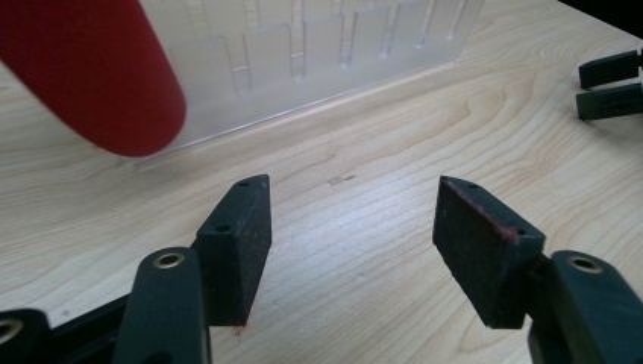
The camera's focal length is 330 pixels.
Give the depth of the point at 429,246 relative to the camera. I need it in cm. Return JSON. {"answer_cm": 18.3}
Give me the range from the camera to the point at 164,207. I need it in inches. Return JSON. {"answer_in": 7.0}
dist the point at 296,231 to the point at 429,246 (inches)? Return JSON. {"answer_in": 2.9}
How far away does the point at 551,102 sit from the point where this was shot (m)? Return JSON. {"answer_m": 0.294}
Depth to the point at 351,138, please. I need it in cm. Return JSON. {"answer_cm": 23.0}
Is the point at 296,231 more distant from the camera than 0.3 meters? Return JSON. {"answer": false}
